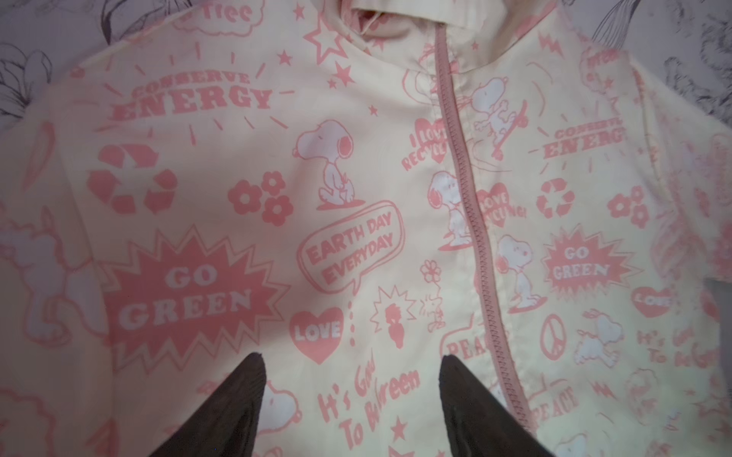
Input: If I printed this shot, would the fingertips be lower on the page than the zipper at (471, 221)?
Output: Yes.
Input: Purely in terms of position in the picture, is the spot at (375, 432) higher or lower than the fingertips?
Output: Lower.
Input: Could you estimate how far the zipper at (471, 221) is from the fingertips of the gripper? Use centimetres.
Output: 12.4 cm.
